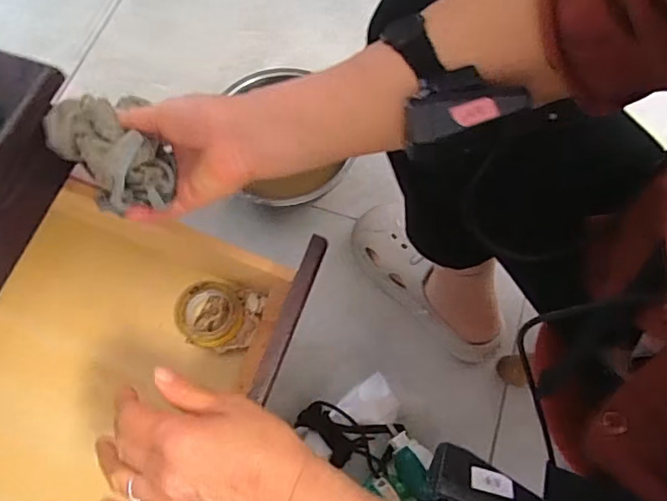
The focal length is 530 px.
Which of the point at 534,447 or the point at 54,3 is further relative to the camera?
the point at 54,3

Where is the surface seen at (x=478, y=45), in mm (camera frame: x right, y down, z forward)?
(83, -117, 301)

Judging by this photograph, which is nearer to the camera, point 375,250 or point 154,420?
point 154,420

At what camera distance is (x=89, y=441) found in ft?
1.638

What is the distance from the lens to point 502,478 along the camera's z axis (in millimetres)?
290

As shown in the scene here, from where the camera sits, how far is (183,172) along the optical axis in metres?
0.381

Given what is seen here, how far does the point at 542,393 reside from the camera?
43.1 centimetres

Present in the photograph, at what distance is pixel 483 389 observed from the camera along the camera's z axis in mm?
686

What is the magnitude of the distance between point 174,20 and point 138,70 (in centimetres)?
11.1

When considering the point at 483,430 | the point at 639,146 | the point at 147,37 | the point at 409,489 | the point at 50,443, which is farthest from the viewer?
the point at 147,37

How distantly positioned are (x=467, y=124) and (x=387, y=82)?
61 mm

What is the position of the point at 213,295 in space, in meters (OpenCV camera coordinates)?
(-0.118, 0.044, 0.520)

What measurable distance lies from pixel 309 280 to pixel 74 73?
645 mm

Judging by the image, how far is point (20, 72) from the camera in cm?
34.6

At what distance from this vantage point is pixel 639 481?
1.094 ft

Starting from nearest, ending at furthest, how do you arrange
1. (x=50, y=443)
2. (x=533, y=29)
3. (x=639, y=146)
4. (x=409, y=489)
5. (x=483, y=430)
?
(x=533, y=29), (x=639, y=146), (x=50, y=443), (x=409, y=489), (x=483, y=430)

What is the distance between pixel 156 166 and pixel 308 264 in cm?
13.4

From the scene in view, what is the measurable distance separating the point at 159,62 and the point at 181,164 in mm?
546

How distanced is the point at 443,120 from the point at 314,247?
0.539 feet

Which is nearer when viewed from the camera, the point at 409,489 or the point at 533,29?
the point at 533,29

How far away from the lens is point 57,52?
2.717 ft

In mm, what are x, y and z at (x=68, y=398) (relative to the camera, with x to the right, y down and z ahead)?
(-251, 140, 499)

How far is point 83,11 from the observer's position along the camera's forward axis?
0.870 metres
